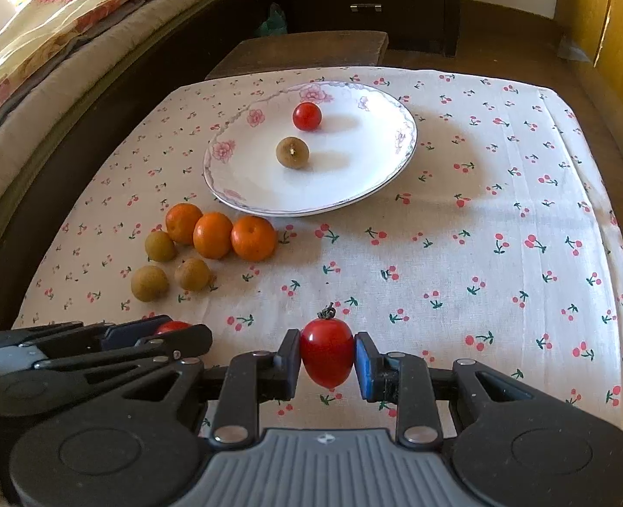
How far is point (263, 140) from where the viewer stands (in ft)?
0.98

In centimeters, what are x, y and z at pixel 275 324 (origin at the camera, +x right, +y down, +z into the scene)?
(-2.4, 4.7, 20.9)

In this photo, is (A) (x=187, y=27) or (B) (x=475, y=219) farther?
(A) (x=187, y=27)

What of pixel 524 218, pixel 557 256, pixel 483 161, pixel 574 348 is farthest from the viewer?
pixel 483 161

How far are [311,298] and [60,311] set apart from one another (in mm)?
255

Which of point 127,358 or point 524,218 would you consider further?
point 524,218

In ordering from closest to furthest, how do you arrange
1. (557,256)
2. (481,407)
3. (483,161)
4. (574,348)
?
(481,407), (574,348), (557,256), (483,161)

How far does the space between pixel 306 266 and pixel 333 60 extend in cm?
33.1

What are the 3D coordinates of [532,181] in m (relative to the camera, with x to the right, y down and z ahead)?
(0.188, -0.063, 0.224)

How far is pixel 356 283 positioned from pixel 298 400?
0.08m

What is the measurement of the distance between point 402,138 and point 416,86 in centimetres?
13.0

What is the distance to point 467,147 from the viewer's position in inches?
10.22

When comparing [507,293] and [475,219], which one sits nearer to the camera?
[507,293]

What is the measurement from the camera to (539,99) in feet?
0.92

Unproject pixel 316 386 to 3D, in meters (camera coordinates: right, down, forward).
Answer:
(0.003, 0.080, 0.182)

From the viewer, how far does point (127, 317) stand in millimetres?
232

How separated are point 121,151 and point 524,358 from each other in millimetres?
491

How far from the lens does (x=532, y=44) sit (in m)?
0.83

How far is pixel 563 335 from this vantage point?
15.9cm

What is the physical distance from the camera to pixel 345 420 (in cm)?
16.8

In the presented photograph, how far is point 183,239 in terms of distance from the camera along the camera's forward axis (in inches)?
9.56

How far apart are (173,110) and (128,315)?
31.2 cm

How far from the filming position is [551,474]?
3.4cm
